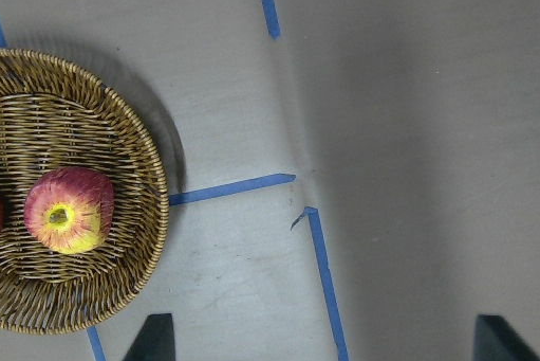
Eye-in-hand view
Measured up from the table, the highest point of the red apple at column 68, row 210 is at 3 inches.
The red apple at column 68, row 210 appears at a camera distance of 15 inches.
